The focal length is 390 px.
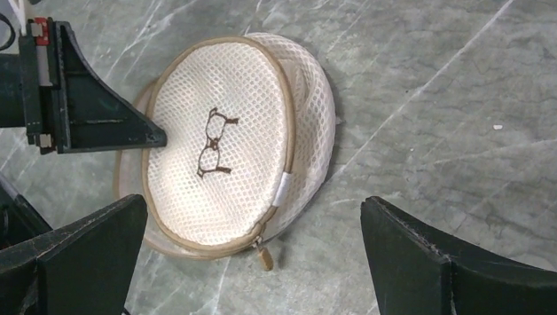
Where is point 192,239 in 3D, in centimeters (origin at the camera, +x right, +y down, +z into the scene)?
(-6.4, 6.0, 28.4)

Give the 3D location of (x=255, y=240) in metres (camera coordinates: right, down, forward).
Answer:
(-0.016, 0.056, 0.261)

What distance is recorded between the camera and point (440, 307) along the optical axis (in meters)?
0.08

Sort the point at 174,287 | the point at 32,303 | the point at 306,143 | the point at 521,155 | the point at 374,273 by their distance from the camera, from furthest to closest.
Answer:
the point at 174,287 > the point at 306,143 > the point at 521,155 > the point at 374,273 > the point at 32,303

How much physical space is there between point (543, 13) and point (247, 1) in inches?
8.79

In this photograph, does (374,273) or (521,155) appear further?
(521,155)

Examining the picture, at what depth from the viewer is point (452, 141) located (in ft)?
0.76

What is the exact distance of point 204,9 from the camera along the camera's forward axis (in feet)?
1.22

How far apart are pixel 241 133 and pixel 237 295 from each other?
12.0cm

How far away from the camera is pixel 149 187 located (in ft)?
1.08

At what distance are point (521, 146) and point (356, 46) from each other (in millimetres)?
124

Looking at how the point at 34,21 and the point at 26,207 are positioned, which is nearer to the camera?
the point at 34,21

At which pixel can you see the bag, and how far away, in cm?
(222, 157), 28.9 cm

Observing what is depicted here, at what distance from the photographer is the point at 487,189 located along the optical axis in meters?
0.22

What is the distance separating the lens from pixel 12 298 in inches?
2.79

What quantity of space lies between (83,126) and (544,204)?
12.29 inches

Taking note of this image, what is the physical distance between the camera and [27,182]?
476mm

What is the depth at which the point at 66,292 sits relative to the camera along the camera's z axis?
0.294 feet
